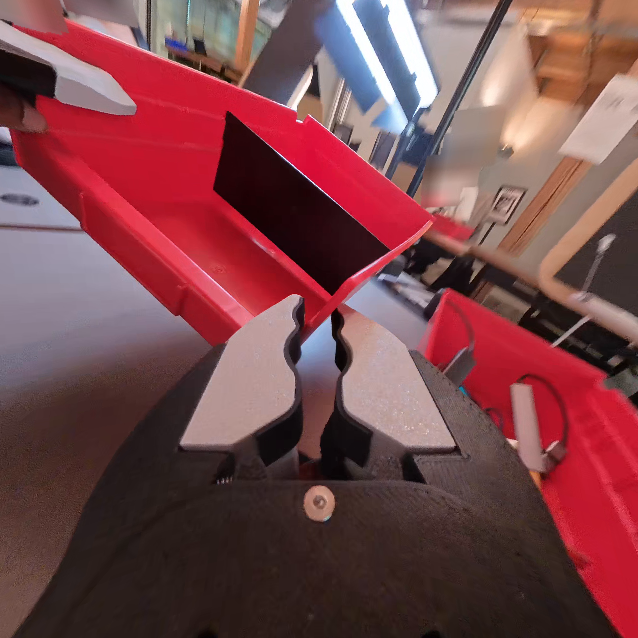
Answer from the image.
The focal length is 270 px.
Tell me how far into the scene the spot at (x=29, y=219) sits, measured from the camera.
32.6 centimeters
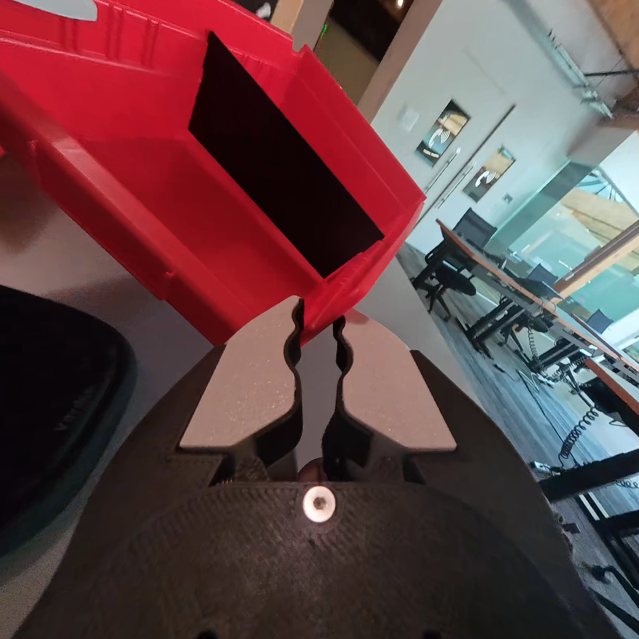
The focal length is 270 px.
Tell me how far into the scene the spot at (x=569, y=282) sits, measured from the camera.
362.6 centimeters
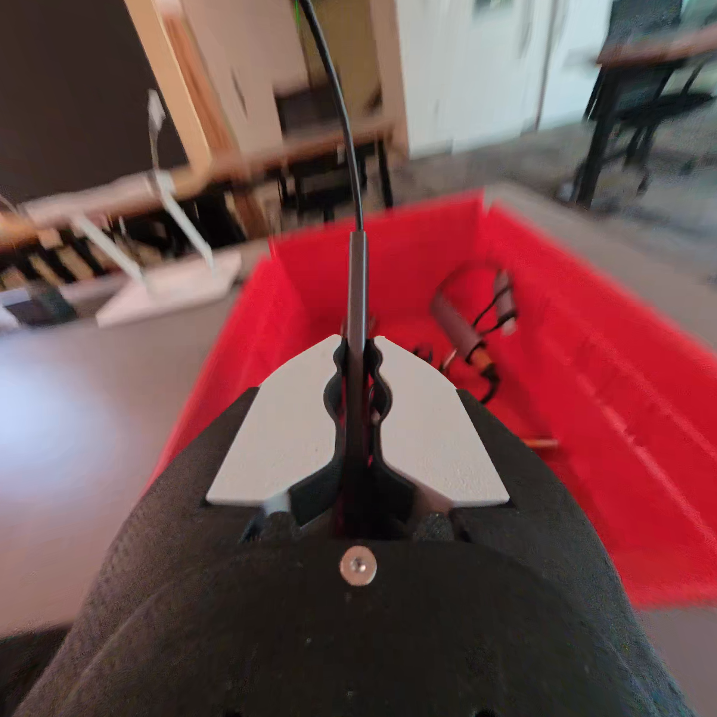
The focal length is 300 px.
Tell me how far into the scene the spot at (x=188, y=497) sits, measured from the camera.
6.4 centimeters
